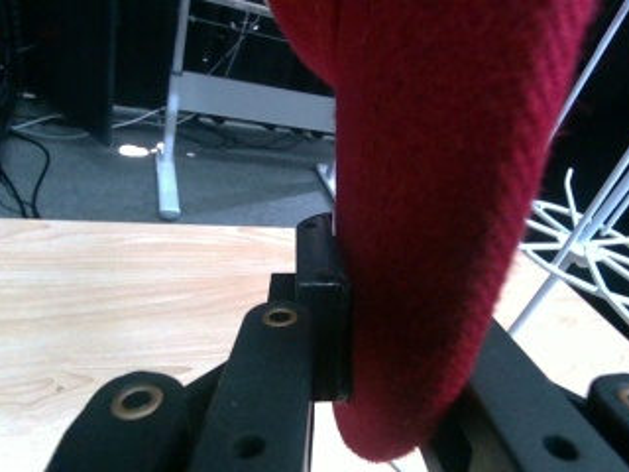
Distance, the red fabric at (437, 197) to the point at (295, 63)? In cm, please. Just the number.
203.2
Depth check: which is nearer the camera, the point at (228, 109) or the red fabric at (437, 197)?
red fabric at (437, 197)
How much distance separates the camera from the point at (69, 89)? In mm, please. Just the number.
1514
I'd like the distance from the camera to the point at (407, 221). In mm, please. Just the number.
59
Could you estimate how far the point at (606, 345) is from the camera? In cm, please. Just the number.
55.4
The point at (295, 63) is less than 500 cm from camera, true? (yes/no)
yes
